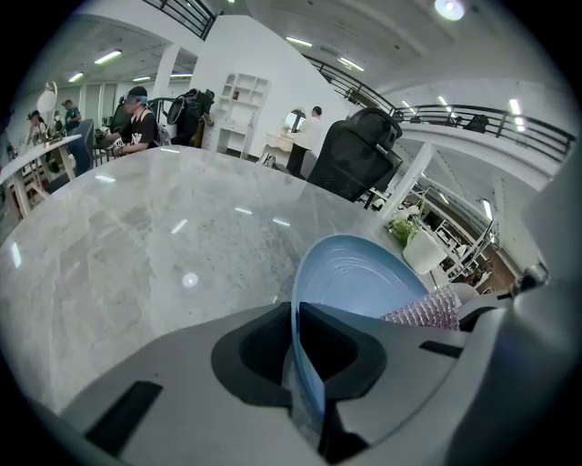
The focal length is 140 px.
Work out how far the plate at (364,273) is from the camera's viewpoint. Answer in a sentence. Measured from the camera, the plate at (364,273) is 18.7 centimeters away.
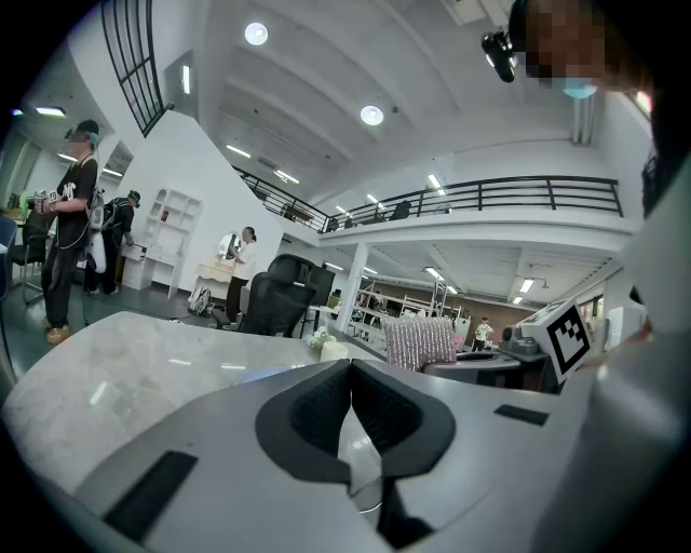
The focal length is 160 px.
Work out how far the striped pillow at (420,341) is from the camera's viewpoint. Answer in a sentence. Measured from the camera, the striped pillow at (420,341) is 16.9 centimeters away.
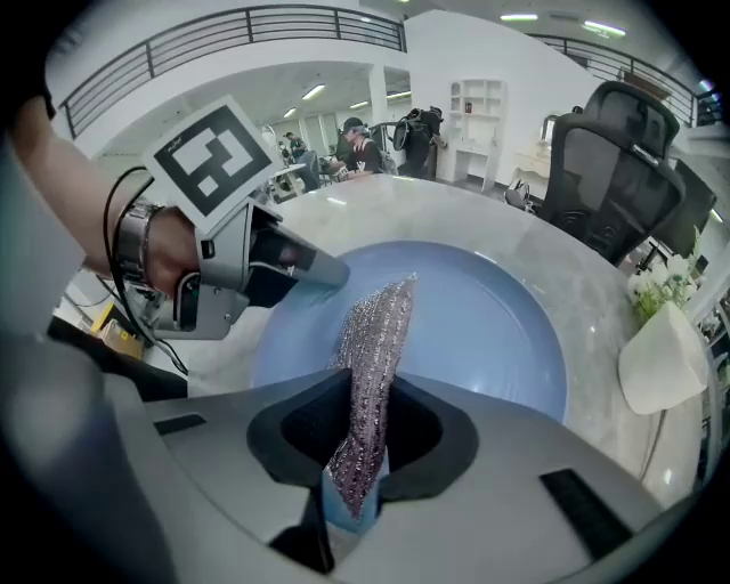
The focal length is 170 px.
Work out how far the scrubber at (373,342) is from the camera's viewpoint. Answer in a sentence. Measured from the camera, the scrubber at (373,342) is 9.1 centimeters away.
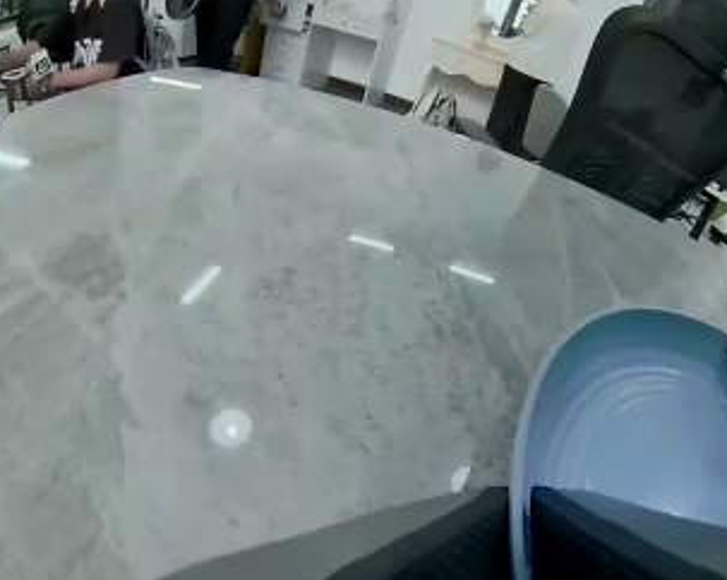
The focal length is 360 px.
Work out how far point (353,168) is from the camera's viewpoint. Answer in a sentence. Measured from the camera, point (353,168) is 29.7 centimeters away.
